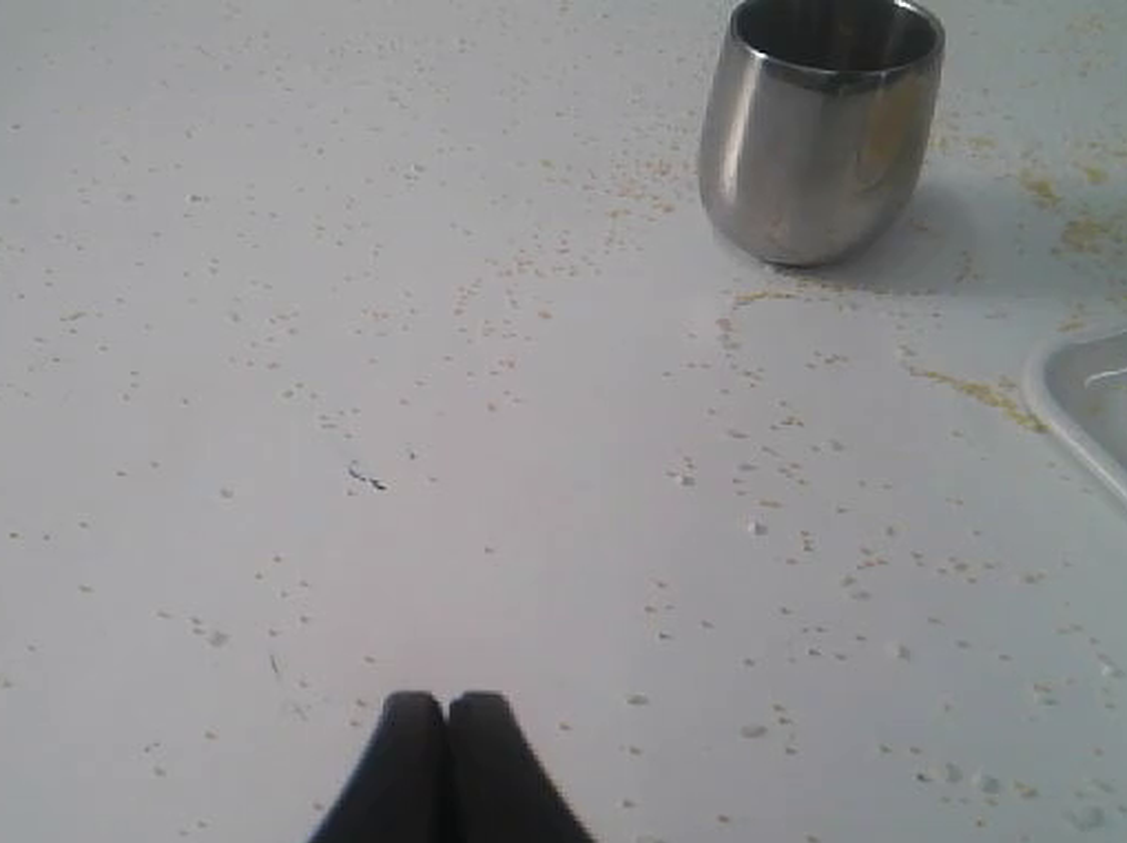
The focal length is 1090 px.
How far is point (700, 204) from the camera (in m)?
0.425
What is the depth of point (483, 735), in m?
0.104
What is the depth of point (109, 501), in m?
0.331
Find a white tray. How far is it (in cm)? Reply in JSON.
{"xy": [1083, 381], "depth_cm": 34.1}
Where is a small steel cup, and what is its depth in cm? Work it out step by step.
Pixel: (826, 82)
Edges: (709, 106), (925, 147)
Span in the image = √((925 − 709)² + (147 − 106)²) = 220 px
Actual span ≈ 7.0 cm
Depth = focal length × actual span / span in the image = 1090 × 7.0 / 220 = 34.7 cm
